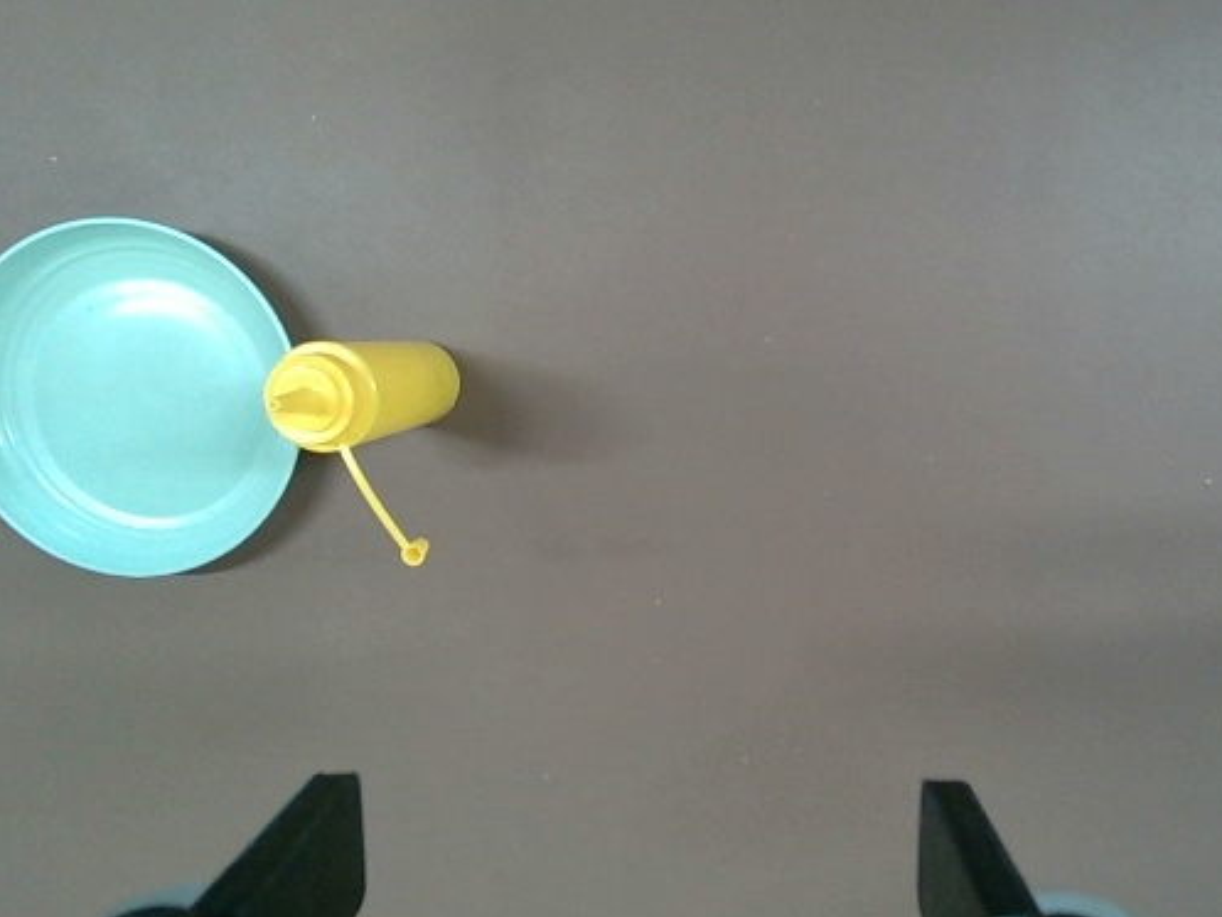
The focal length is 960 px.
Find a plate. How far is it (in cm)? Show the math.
Pixel: (111, 350)
Opposite edges: (106, 220), (131, 576)
Apparent size = √((131 - 106)² + (576 - 220)²) = 357 px
Physical size ≈ 19.7 cm
Depth = focal length · physical size / apparent size = 960 · 19.7 / 357 = 53.0 cm
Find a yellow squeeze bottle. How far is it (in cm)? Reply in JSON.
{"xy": [338, 399], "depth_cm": 39.3}
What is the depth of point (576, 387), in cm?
53.9
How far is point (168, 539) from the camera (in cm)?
54.0
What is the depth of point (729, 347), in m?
0.535
